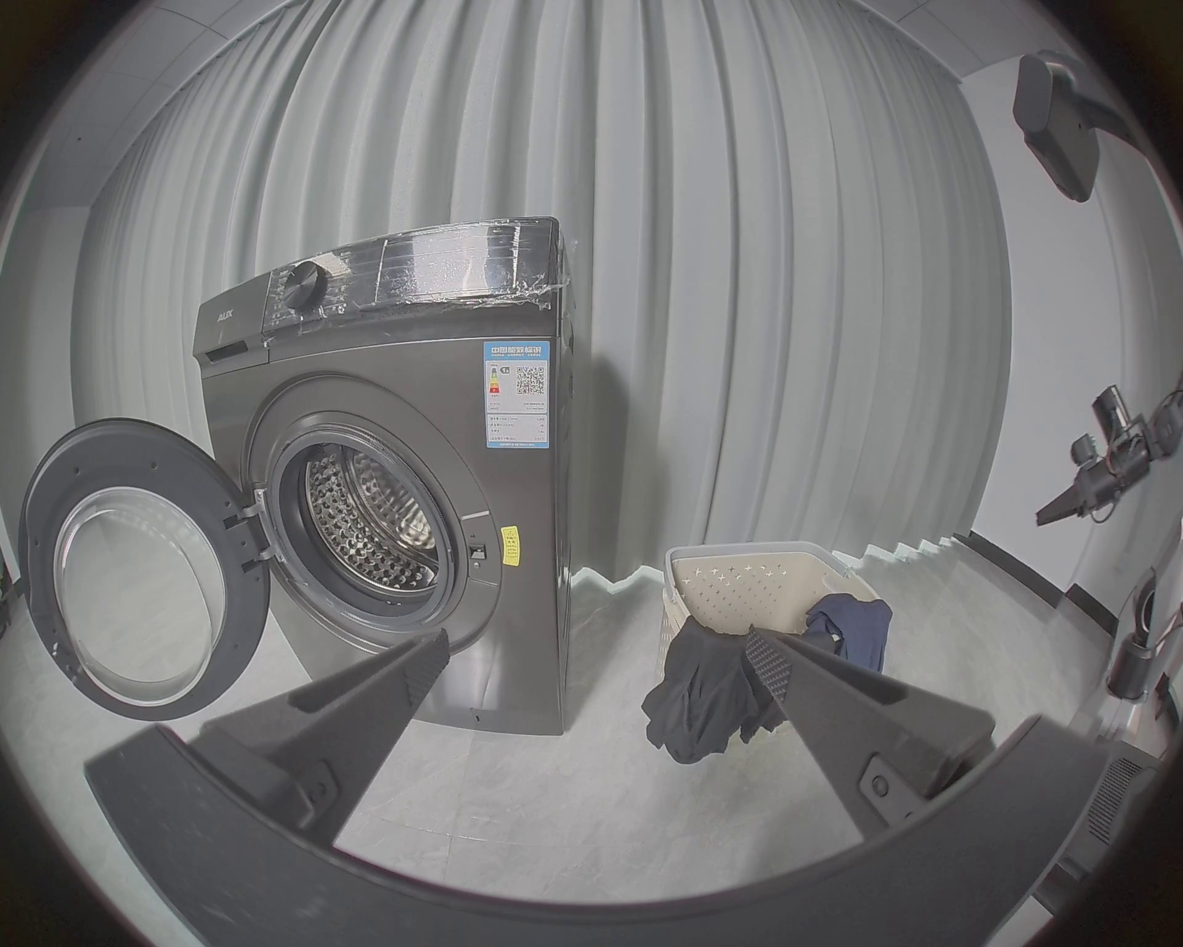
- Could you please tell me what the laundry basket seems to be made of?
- The basket seems to be made of light-coloured plastic.
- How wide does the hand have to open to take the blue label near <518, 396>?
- I'd put it at 6.7 centimeters.
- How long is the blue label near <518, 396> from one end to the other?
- It's about 11.0 centimeters long.
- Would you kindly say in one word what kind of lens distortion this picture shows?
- Fisheye
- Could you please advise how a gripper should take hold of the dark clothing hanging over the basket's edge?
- Pinch a fold and lift gently.
